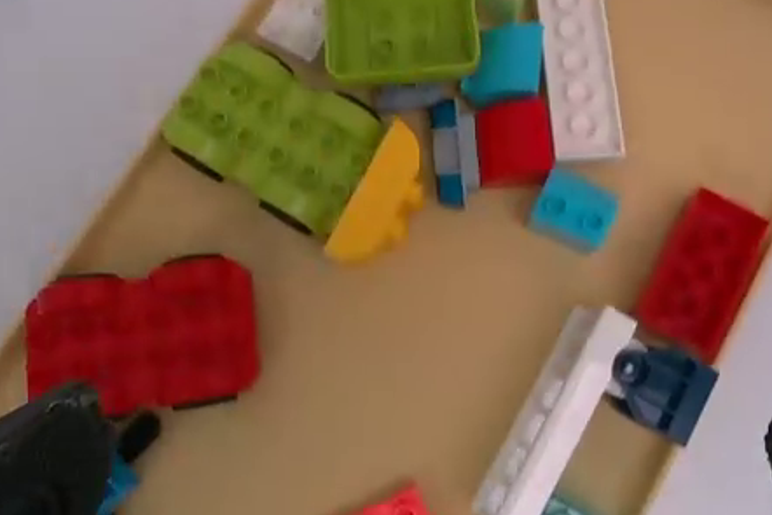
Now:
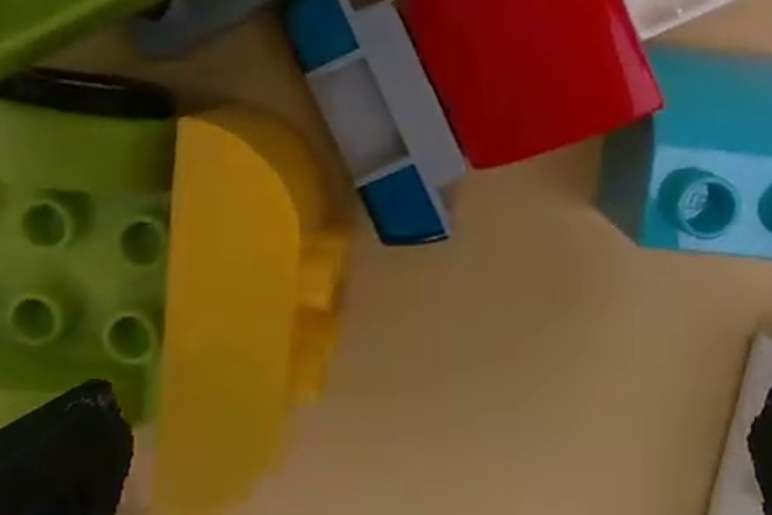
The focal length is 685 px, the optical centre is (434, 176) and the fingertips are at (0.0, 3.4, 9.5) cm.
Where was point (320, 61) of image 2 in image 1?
[440, 126]
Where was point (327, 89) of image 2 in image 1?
[439, 137]
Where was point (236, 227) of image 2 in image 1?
[399, 157]
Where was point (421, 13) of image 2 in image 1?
[482, 121]
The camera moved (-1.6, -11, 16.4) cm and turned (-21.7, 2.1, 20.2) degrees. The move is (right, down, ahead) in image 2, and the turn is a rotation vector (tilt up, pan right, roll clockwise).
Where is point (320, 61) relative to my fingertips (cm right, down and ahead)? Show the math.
In image 1: (440, 126)
Lens distortion: small
Corrected for the turn = (440, 126) rotated by (21.7, -2.1, -20.2) degrees = (346, -145)
Shift in y = -145 - 61 = -206 px
Pixels from centre = -145 - 176 = -321 px
Depth = (focal length * move down - pixels from centre * move ahead) / shift = (685 * (-11) - (-321) * 16.4) / (-206) = (-7535 - (-5264.4)) / (-206) = -2270.6 / (-206) = 11.0 cm
Right of the camera = (x - centre x) * depth / focal length = (320 - 434) * 11.0 / 685 = -1.8 cm
Down from the camera = (y - centre y) * depth / focal length = (61 - 176) * 11.0 / 685 = -1.8 cm
Offset = (right, down, depth) - fingertips = (-1.8, -1.8, 11.0) - (0.0, 3.4, 9.5) = (-1.8, -5.2, 1.5) cm
Between the fingers? no
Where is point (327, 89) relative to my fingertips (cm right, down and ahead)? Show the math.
In image 1: (439, 137)
Lens distortion: small
Corrected for the turn = (439, 137) rotated by (21.7, -2.1, -20.2) degrees = (349, -132)
Shift in y = -132 - 89 = -221 px
Pixels from centre = -132 - 176 = -308 px
Depth = (focal length * move down - pixels from centre * move ahead) / shift = (685 * (-11) - (-308) * 16.4) / (-221) = (-7535 - (-5051.2)) / (-221) = -2483.8 / (-221) = 11.2 cm
Right of the camera = (x - centre x) * depth / focal length = (327 - 434) * 11.2 / 685 = -1.7 cm
Down from the camera = (y - centre y) * depth / focal length = (89 - 176) * 11.2 / 685 = -1.4 cm
Offset = (right, down, depth) - fingertips = (-1.7, -1.4, 11.2) - (0.0, 3.4, 9.5) = (-1.7, -4.8, 1.7) cm
Between the fingers? no
